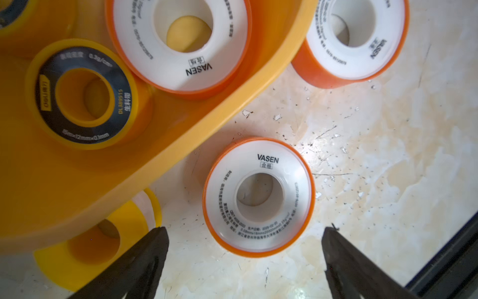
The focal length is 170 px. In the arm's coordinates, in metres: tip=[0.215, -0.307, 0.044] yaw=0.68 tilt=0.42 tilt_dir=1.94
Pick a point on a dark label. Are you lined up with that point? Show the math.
Dark label: at (75, 57)
Where the gripper would land: (238, 230)
Gap right in the picture ~ -0.083 m
Gap up in the picture ~ 0.093 m
Picture right, in the arm's axes = (cos(yaw), sin(yaw)) = (cos(0.68), sin(0.68)) = (0.778, 0.629)
Picture up, in the arm's axes = (-sin(yaw), cos(yaw)) = (-0.629, 0.778)
Move = gap right * picture right + gap up * picture up = -0.083 * (0.778, 0.629) + 0.093 * (-0.629, 0.778) = (-0.123, 0.020) m
Goal = tip + move = (0.215, -0.307) + (-0.123, 0.020) = (0.092, -0.287) m
Length of the move = sqrt((-0.123)**2 + 0.020**2) = 0.125 m
Lined up (within 0.02 m)? 0.125 >= 0.02, so no
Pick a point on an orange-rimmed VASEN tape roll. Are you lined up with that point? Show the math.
Orange-rimmed VASEN tape roll: at (259, 187)
Where the gripper would land: (238, 230)
Gap right in the picture ~ 0.019 m
Gap up in the picture ~ 0.017 m
Picture right, in the arm's axes = (cos(yaw), sin(yaw)) = (cos(0.68), sin(0.68)) = (0.778, 0.629)
Picture up, in the arm's axes = (-sin(yaw), cos(yaw)) = (-0.629, 0.778)
Move = gap right * picture right + gap up * picture up = 0.019 * (0.778, 0.629) + 0.017 * (-0.629, 0.778) = (0.004, 0.025) m
Goal = tip + move = (0.215, -0.307) + (0.004, 0.025) = (0.219, -0.282) m
Length of the move = sqrt(0.004**2 + 0.025**2) = 0.025 m
Lined up (within 0.02 m)? 0.025 >= 0.02, so no
